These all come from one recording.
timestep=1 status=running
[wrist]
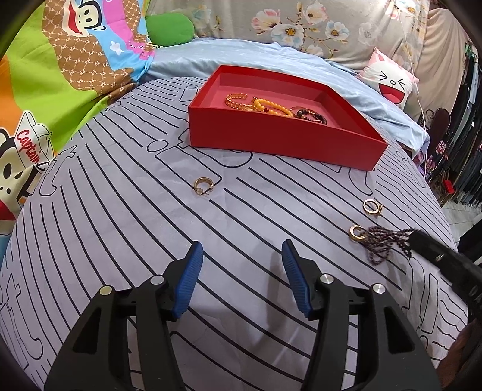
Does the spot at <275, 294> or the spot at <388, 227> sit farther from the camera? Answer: the spot at <388, 227>
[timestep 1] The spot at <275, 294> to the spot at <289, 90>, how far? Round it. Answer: approx. 15 inches
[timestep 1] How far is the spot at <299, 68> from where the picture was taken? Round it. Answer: approx. 20 inches
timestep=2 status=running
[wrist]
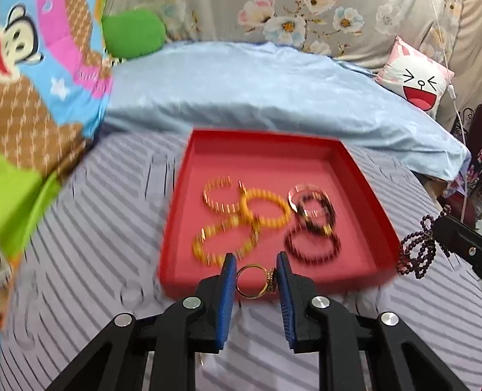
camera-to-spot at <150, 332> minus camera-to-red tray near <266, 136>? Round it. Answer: approx. -11 inches
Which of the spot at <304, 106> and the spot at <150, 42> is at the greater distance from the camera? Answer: the spot at <150, 42>
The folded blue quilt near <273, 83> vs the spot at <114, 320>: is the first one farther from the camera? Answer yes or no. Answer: yes
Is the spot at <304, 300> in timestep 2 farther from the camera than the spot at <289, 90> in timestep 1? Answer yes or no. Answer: no
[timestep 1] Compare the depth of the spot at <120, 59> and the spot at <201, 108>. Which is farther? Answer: the spot at <120, 59>
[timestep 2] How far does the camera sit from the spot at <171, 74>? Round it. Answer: approx. 23 inches
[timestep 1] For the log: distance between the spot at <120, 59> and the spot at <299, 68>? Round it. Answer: approx. 23 inches
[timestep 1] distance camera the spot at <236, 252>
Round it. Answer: approx. 5 inches
